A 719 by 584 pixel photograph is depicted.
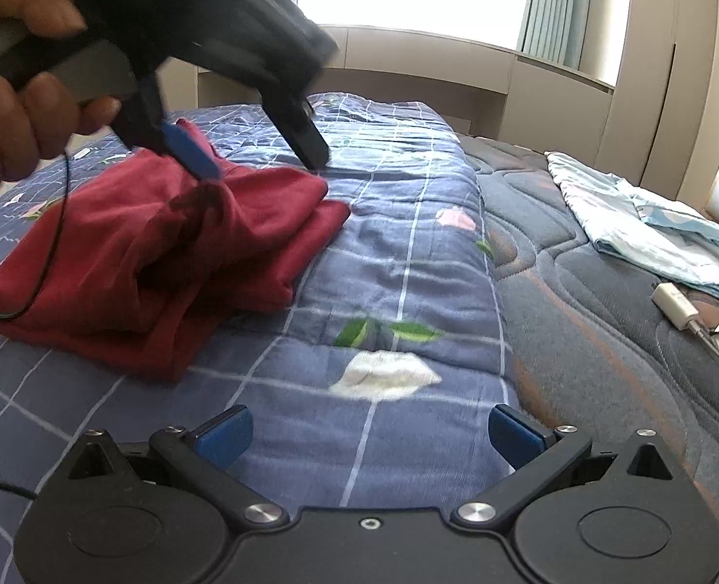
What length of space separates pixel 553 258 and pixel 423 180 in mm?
189

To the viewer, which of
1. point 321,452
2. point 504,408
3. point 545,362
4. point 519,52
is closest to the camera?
point 504,408

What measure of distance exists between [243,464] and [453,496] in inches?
3.58

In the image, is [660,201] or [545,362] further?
[660,201]

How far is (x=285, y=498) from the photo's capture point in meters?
0.129

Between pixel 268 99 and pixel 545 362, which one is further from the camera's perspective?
pixel 545 362

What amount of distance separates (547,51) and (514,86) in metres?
0.574

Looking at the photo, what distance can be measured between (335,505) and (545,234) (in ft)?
1.478

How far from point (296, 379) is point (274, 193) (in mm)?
166

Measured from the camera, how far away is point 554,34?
1.348 m

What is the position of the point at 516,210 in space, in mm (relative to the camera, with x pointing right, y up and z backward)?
(238, 128, -512)

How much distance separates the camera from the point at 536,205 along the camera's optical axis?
54.2cm

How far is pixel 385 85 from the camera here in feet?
5.272

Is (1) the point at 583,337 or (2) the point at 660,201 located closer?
(1) the point at 583,337

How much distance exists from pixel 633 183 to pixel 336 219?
172.6 centimetres

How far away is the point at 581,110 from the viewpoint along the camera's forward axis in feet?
3.971

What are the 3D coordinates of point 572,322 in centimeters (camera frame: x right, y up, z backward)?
(19.8, -2.5, -29.8)

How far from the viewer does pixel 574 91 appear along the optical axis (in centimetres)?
117.1

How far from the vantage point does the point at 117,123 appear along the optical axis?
0.154 meters

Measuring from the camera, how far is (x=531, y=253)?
0.402 m

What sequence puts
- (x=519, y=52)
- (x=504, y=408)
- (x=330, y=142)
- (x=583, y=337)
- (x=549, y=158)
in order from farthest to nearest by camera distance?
(x=519, y=52)
(x=549, y=158)
(x=330, y=142)
(x=583, y=337)
(x=504, y=408)

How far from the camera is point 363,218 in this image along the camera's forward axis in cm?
34.0

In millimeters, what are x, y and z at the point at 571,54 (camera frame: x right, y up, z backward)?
(1098, 1295, -1392)
